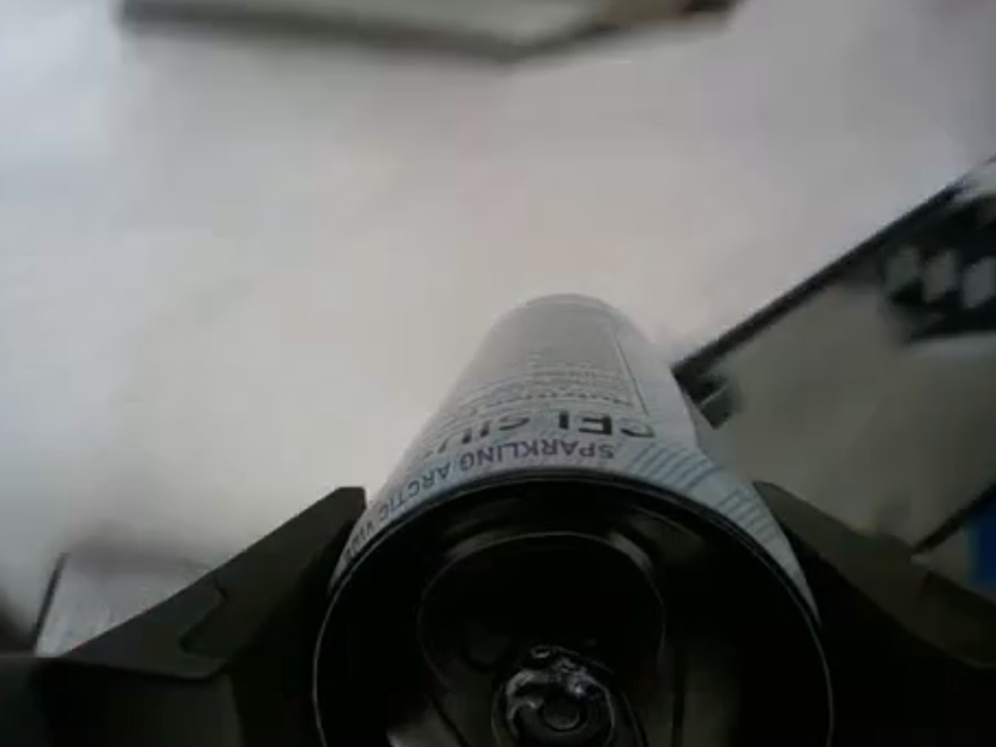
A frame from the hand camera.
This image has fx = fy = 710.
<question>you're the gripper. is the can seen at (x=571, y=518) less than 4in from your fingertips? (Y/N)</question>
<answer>Y.</answer>
